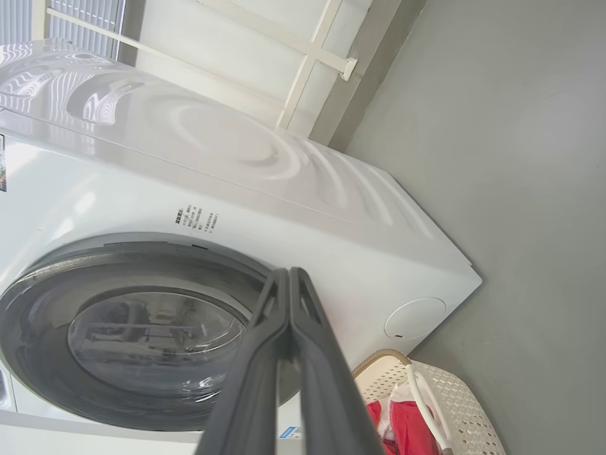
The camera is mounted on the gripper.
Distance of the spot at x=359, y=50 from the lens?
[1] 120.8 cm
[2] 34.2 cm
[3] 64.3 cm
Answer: [1]
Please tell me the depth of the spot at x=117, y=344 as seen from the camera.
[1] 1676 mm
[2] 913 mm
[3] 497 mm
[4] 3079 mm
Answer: [3]
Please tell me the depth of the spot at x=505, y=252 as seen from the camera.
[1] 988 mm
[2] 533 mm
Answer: [2]
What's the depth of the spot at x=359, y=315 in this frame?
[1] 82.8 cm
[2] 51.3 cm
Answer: [2]
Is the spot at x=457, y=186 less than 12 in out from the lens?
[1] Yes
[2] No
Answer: [2]
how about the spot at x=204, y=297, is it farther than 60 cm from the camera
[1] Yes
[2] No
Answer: [2]
